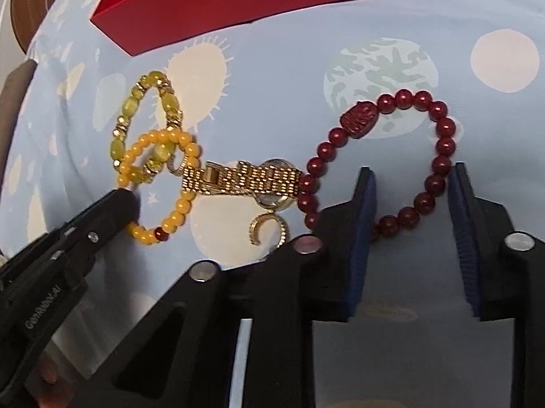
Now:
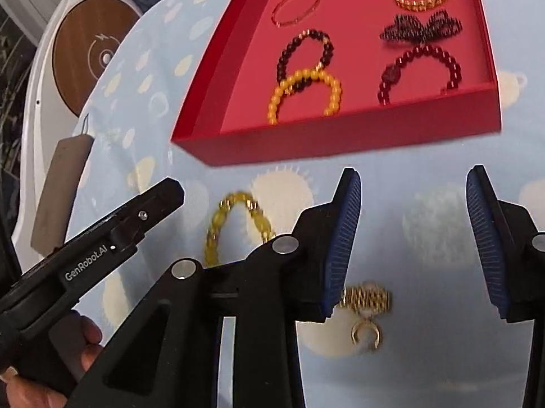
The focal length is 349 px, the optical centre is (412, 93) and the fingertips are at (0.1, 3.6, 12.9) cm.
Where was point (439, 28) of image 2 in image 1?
out of view
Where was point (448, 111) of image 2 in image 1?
out of view
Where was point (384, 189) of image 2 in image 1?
[307, 44]
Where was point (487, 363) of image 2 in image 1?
[434, 286]
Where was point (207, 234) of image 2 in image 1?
[116, 124]
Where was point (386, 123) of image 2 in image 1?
out of view
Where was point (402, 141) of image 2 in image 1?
out of view
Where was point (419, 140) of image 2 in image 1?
out of view
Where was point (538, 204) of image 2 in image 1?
[499, 58]
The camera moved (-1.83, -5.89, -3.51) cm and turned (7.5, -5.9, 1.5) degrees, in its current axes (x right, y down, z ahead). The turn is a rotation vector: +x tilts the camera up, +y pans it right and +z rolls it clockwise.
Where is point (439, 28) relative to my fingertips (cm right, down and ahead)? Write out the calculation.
In image 1: out of view, so can't triangulate
Depth by eye ≈ 26.8 cm
Right of the camera = (x − centre x) × depth ÷ focal length = (439 − 412) × 26.8 ÷ 349 = 2.1 cm
Down from the camera = (y − centre y) × depth ÷ focal length = (28 − 93) × 26.8 ÷ 349 = -5.0 cm
From the fingertips = (right, down, depth) − fingertips = (2.1, -5.0, 26.8) − (0.1, 3.6, 12.9) = (2.0, -8.6, 13.9) cm
Between the fingers? no
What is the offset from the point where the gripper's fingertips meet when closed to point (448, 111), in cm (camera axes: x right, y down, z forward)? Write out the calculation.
In image 1: out of view, so can't triangulate
Depth by eye ≈ 18.9 cm
Right of the camera = (x − centre x) × depth ÷ focal length = (448 − 412) × 18.9 ÷ 349 = 1.9 cm
Down from the camera = (y − centre y) × depth ÷ focal length = (111 − 93) × 18.9 ÷ 349 = 1.0 cm
From the fingertips = (right, down, depth) − fingertips = (1.9, 1.0, 18.9) − (0.1, 3.6, 12.9) = (1.8, -2.6, 6.0) cm
Between the fingers? no
